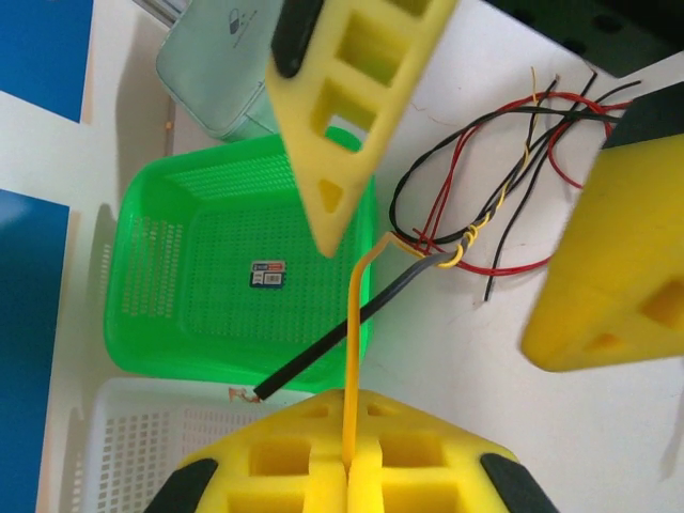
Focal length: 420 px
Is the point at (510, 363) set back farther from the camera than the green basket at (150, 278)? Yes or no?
no
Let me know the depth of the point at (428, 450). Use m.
Maybe 0.071 m.
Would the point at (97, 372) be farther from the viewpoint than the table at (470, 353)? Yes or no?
yes
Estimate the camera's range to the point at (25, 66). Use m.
Its depth is about 0.543 m.
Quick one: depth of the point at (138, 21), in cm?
Maybe 70.6 cm.
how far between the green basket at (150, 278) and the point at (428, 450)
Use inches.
Around 22.7 in.
